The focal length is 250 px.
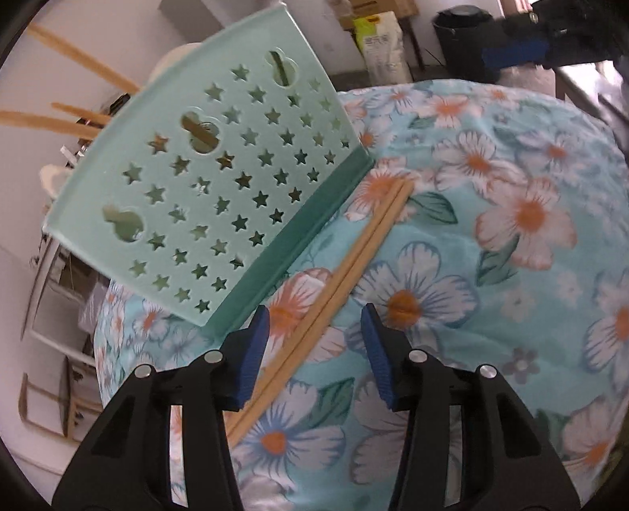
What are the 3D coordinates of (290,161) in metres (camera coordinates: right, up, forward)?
(-0.015, 0.057, 0.142)

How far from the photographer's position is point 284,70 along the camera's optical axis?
0.362 ft

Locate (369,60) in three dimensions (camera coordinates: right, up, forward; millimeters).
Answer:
(313, 1118, 1054)

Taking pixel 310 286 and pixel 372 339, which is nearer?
pixel 372 339

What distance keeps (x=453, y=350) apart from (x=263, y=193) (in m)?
0.130

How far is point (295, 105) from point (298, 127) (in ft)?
0.048

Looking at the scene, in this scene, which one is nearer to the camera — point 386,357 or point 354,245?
point 386,357

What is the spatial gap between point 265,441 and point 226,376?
0.214 ft

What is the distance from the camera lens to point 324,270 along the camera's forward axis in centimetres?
14.2

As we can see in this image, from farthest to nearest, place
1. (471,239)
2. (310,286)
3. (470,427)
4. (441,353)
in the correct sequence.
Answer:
(310,286), (471,239), (441,353), (470,427)

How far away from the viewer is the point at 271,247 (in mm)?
157

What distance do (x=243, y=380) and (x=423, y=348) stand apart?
7.6 cm

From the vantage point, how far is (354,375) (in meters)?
0.103

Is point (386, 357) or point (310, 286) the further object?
point (310, 286)

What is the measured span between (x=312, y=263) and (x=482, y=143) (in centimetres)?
15.4

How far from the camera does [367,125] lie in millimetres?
207

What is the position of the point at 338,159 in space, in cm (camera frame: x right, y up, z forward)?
(1.7, 6.8, 16.5)

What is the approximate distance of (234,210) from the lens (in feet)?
0.433

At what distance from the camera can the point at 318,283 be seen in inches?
5.51

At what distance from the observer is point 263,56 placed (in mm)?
99

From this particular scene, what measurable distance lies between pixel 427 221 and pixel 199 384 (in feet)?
0.446

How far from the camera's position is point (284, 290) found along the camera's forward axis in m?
0.145

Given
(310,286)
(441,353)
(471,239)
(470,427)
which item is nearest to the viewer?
(470,427)
